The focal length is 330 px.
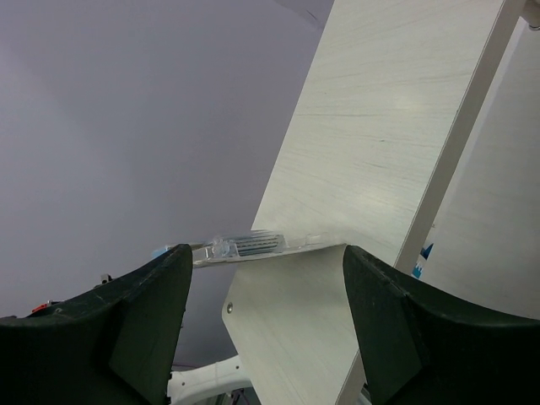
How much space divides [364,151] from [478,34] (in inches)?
3.58

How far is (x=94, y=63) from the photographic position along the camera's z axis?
69.4 cm

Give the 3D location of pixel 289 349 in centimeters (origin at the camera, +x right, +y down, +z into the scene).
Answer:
(1.6, 11.0, 24.6)

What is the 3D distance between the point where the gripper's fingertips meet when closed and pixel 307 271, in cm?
11.4

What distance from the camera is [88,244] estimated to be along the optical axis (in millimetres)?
763

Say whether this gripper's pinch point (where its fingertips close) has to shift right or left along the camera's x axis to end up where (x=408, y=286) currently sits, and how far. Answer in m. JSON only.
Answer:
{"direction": "right", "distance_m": 0.041}

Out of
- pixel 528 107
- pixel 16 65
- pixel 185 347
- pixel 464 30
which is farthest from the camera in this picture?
pixel 185 347

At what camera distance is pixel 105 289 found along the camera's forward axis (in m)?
0.090

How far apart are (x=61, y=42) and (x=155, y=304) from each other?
0.767 metres

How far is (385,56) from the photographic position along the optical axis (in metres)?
0.241

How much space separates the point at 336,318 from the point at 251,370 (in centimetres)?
11.8

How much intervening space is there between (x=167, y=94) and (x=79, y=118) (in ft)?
0.636

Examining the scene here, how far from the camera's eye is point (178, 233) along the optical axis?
0.842 meters

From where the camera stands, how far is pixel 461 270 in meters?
0.433

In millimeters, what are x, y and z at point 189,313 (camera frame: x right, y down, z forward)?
(-215, 305, 902)

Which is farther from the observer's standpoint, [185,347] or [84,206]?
[185,347]

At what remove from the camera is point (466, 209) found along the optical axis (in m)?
0.450

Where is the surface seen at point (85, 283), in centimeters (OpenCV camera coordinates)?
(-43.2, 19.5, 77.9)

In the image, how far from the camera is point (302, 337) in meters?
0.238

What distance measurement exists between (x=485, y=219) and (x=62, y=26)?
32.42 inches

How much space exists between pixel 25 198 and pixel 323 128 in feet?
2.283

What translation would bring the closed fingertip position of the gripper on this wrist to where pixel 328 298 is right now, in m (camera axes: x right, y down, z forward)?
(0.044, 0.047, 0.075)

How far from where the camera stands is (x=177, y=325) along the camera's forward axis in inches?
4.94

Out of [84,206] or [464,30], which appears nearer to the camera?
[464,30]

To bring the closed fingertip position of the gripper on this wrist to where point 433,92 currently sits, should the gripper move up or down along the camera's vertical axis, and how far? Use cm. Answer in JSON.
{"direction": "up", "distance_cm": 8.3}

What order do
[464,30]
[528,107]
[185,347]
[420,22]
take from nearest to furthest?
[464,30] → [420,22] → [528,107] → [185,347]

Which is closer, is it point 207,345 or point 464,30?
point 464,30
